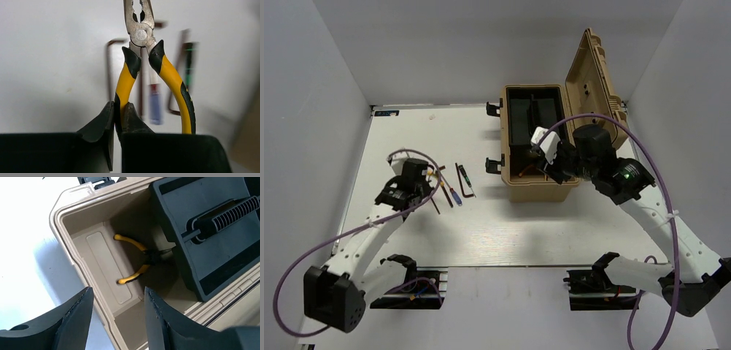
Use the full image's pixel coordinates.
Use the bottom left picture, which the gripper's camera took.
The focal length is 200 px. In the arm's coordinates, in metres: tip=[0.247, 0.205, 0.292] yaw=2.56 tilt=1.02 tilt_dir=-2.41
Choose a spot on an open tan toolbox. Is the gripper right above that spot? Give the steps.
Open tan toolbox: at (98, 259)
Spot straight below the gripper: (72, 287)
Offset right in the image ≈ 0.053 m
Offset up in the image ≈ 0.061 m
Image right, in the arm's axes = (cos(yaw), sin(yaw)) = (cos(2.56), sin(2.56)) = (-0.836, 0.549)
Image up, in the arm's axes = (-sin(yaw), cos(yaw)) = (-0.549, -0.836)
Move = offset right × image right + offset up × image up = 0.053 × (-0.836, 0.549) + 0.061 × (-0.549, -0.836) = (-0.078, -0.022) m
New position = tip + move = (0.247, 0.205) + (-0.078, -0.022) = (0.169, 0.183) m
Distance to move = √((-0.078)² + (-0.022)²) = 0.081 m
Lined up (within 0.02 m)? 0.081 ≥ 0.02, so no
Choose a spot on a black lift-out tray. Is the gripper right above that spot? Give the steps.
Black lift-out tray: at (229, 254)
Spot straight below the gripper: (72, 287)
Offset right in the image ≈ 0.292 m
Offset up in the image ≈ 0.069 m
Image right, in the arm's axes = (cos(yaw), sin(yaw)) = (cos(2.56), sin(2.56)) = (-0.836, 0.549)
Image up, in the arm's axes = (-sin(yaw), cos(yaw)) = (-0.549, -0.836)
Move = offset right × image right + offset up × image up = 0.292 × (-0.836, 0.549) + 0.069 × (-0.549, -0.836) = (-0.282, 0.103) m
New position = tip + move = (0.247, 0.205) + (-0.282, 0.103) = (-0.035, 0.308) m
Distance to move = √((-0.282)² + 0.103²) = 0.300 m
Lined up (within 0.02 m)? 0.300 ≥ 0.02, so no
